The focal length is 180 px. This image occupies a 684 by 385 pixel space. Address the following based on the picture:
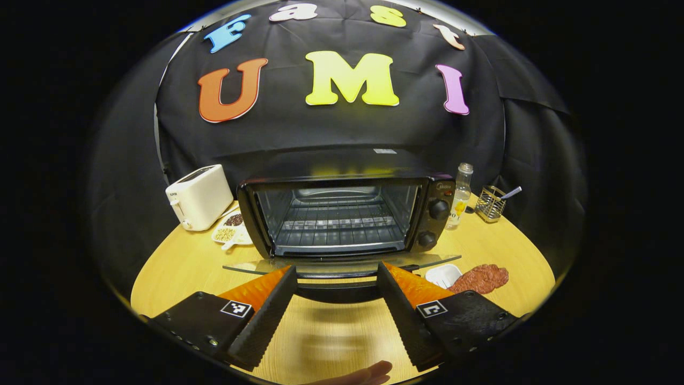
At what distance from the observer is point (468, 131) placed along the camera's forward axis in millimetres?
580

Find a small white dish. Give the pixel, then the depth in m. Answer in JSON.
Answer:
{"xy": [442, 274], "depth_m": 0.234}

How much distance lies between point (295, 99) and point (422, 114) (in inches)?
18.54

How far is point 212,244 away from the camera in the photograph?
337mm

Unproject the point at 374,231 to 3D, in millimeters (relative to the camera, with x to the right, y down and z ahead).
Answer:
(67, 90, 341)

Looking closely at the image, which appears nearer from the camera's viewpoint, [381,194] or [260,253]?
[260,253]

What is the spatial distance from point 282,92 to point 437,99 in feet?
1.917

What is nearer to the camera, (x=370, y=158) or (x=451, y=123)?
(x=370, y=158)

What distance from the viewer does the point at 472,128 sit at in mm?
574

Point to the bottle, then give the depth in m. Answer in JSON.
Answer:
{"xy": [461, 195], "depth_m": 0.332}

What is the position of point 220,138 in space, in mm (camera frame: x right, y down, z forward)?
(-463, -239, 503)

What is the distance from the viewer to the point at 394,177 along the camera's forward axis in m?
0.222

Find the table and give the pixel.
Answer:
(176,268)

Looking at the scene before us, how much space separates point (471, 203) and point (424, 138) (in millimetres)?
331

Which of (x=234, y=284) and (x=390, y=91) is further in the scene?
(x=390, y=91)

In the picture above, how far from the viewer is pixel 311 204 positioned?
43.7 centimetres

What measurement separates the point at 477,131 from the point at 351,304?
35.87 inches

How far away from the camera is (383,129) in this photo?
0.570 meters

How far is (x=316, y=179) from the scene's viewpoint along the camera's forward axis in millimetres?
217

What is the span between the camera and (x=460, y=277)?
0.656 ft
